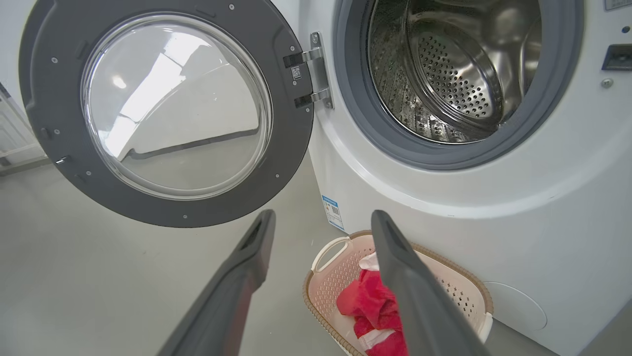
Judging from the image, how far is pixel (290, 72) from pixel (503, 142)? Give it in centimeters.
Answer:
35.8 cm
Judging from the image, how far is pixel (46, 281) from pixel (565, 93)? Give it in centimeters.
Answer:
145.7 cm
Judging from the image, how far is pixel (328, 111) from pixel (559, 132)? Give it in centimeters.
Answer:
38.0 cm
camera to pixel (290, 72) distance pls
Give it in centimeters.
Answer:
44.7 cm
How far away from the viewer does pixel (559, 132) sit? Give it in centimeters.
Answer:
25.6 cm
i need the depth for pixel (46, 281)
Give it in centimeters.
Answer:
85.1 cm
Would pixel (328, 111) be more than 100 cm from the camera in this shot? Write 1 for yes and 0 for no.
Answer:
0
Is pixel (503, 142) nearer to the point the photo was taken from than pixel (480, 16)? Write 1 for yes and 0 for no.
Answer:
1
